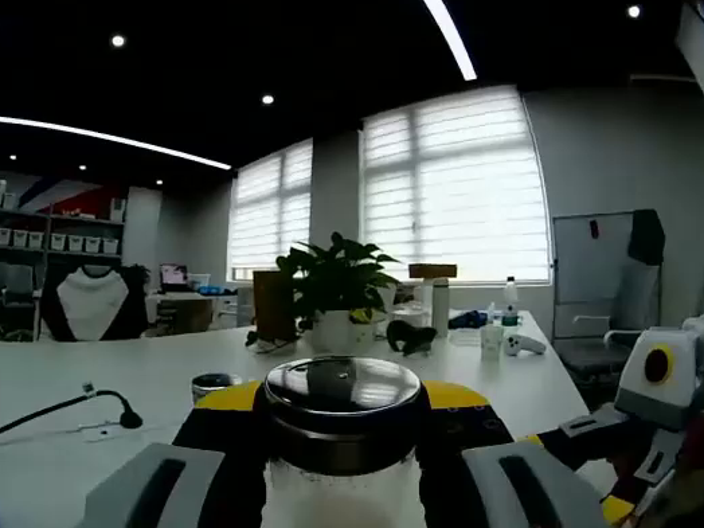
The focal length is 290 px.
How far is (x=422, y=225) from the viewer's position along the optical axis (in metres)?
2.410

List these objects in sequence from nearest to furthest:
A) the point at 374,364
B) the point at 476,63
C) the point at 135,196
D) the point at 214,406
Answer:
the point at 214,406 < the point at 374,364 < the point at 476,63 < the point at 135,196

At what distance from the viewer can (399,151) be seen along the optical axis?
2544 millimetres

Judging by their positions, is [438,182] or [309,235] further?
[309,235]

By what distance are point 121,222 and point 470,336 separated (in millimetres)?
4992

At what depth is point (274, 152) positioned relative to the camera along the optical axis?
139.10 inches

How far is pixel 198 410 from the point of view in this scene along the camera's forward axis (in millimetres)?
75

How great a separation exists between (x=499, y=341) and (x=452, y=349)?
17.9 centimetres

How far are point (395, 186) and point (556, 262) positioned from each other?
158.7 centimetres

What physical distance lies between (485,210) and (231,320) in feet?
7.613

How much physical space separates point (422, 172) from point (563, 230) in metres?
1.349

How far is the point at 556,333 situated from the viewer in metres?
1.487

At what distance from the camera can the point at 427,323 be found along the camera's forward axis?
1061 millimetres

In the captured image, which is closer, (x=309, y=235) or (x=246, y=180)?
(x=309, y=235)

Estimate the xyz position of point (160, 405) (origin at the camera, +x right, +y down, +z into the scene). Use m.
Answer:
(-0.323, 0.243, 0.356)

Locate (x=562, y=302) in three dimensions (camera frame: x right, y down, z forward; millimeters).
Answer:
(1393, 263, 1481)

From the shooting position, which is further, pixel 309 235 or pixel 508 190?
pixel 309 235

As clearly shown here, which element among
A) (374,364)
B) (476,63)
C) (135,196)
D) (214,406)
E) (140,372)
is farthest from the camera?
(135,196)

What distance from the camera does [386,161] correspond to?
2.619m

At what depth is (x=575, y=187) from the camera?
1.618 metres

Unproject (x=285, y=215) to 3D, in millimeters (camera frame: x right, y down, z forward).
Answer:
(-811, -590, 3355)

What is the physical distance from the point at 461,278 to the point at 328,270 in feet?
5.479

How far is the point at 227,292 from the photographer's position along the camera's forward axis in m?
3.147
